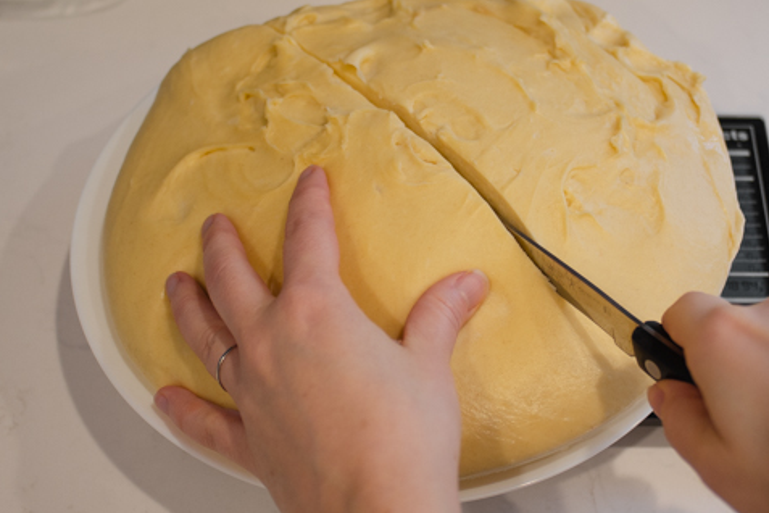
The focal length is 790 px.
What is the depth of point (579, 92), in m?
0.423
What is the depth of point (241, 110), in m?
0.419
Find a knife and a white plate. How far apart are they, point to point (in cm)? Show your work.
Knife: at (610, 315), depth ≈ 34.4 cm
White plate: at (142, 396), depth ≈ 40.2 cm
Offset across the image ≈ 23.1 cm
Depth offset = 40.2 - 34.4 = 5.8 cm
Total distance = sqrt(offset across the image^2 + depth offset^2) = sqrt(23.1^2 + 5.8^2) = 23.8 cm
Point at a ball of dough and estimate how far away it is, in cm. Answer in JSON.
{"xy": [434, 187], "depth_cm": 37.8}
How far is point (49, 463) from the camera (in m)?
0.461
